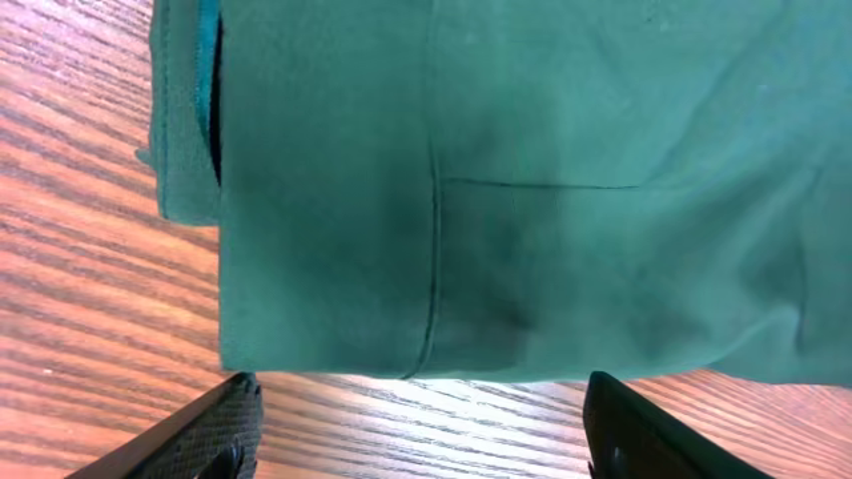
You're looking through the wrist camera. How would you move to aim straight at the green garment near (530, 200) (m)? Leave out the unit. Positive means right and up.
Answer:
[0.034, 0.023]
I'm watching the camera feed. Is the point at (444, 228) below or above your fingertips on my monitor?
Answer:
Above.
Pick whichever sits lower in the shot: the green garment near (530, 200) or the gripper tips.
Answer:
The gripper tips.
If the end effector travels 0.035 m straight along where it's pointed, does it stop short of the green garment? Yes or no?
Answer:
Yes.
